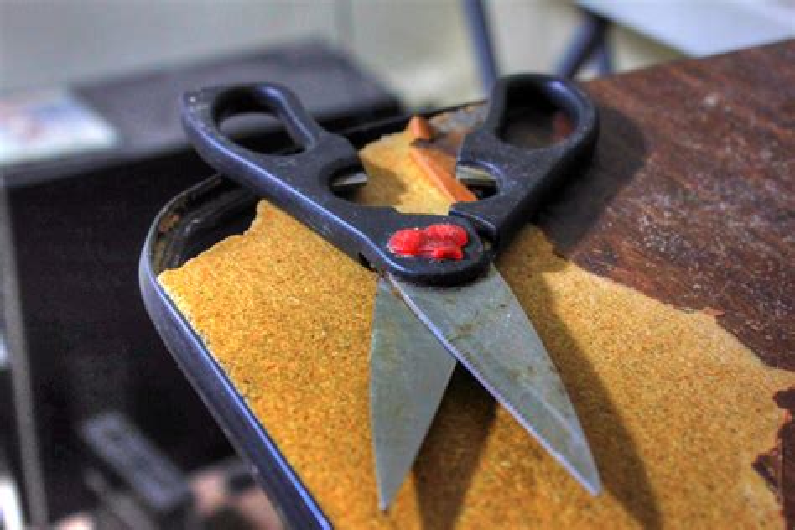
1. From the camera, how far is the scissor blade @ (507, 363)?
About 18.1 in
2. How wide is the stainless steel blade @ (403, 388), so I know how far to open the claw?
About 0.9 in
3. Depth-wise, the stainless steel blade @ (403, 388) or the black plastic grip @ (314, 181): which comes first?
The stainless steel blade
4. Which object is physically larger, the scissor blade @ (507, 363) or the black plastic grip @ (314, 181)?
The black plastic grip
